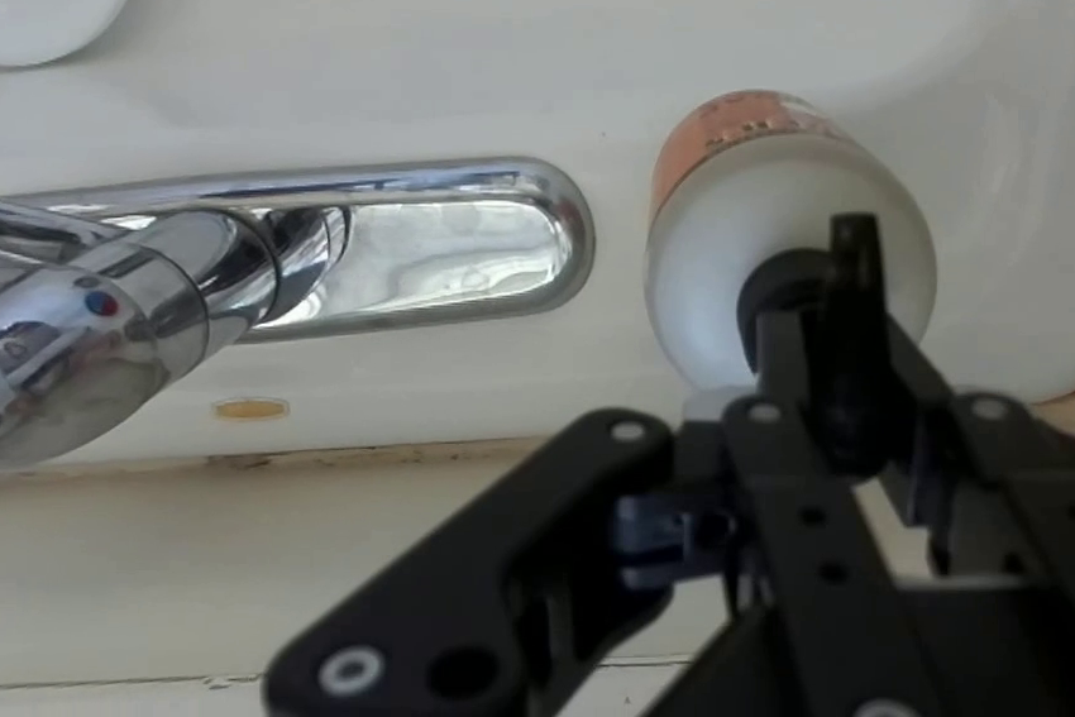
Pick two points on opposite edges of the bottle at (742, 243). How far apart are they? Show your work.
Physical span: about 5.9 cm
Endpoints: (645, 277), (905, 188)
Span in the image = sqrt((905 - 645)^2 + (277 - 188)^2) = 275 px
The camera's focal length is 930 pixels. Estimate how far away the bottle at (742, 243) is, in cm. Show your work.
Distance from the camera = focal length * physical span / span in the image = 930 * 5.9 / 275 = 20.0 cm
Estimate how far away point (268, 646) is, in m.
0.286
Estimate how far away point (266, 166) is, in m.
0.317
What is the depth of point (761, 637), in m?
0.087
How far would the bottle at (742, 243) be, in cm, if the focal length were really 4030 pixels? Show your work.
Distance from the camera = focal length * physical span / span in the image = 4030 * 5.9 / 275 = 86.5 cm
